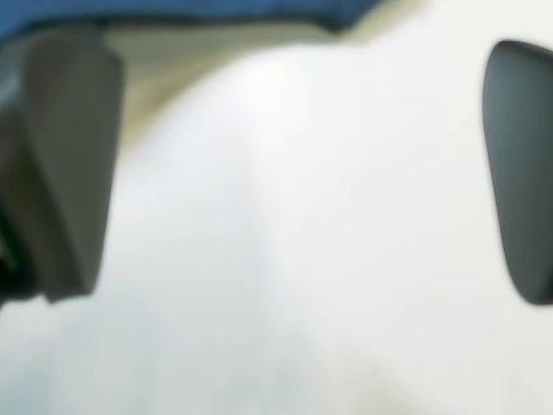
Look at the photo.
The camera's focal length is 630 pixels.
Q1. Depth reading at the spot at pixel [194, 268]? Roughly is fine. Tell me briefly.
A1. From the viewpoint of this photo, the spot at pixel [194, 268] is 20 cm away.

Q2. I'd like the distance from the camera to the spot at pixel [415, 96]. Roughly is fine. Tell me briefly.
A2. The camera sees the spot at pixel [415, 96] at a depth of 20 cm.

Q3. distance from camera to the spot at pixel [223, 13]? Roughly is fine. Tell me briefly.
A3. The depth of the spot at pixel [223, 13] is 21 cm.

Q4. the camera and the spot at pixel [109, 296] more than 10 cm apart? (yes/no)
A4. yes

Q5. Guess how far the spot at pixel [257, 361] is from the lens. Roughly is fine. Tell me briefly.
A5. The spot at pixel [257, 361] is at a depth of 19 cm.

